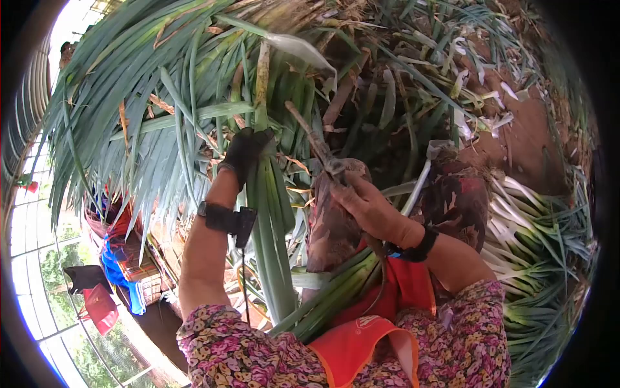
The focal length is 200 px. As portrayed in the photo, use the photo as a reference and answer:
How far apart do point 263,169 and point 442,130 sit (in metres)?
0.644

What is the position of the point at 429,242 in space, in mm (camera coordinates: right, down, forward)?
(177, 66, 233)

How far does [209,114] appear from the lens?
380mm

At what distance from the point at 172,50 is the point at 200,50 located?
91 millimetres

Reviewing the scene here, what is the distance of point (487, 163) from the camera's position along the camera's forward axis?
0.526 m

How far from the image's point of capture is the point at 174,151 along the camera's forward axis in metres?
0.421

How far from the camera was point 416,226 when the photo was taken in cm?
24.2

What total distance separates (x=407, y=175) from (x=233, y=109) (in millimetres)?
537

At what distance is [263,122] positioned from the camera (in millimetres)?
366

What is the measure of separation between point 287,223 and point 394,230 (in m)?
0.190

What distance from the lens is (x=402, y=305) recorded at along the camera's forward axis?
0.974 feet

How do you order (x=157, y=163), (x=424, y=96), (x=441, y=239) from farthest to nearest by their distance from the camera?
(x=424, y=96), (x=157, y=163), (x=441, y=239)

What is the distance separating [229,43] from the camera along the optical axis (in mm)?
376

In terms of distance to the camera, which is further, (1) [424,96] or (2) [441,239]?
(1) [424,96]

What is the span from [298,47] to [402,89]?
391mm

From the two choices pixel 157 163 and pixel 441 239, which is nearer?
pixel 441 239

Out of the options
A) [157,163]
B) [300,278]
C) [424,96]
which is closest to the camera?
[300,278]

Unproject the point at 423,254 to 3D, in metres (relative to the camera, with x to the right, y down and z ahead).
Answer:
(0.173, 0.084, 0.238)

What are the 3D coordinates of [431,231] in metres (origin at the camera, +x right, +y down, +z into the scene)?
(0.180, 0.050, 0.235)

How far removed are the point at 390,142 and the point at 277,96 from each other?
416 millimetres

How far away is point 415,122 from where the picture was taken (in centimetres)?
56.6

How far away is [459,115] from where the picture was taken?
0.524m
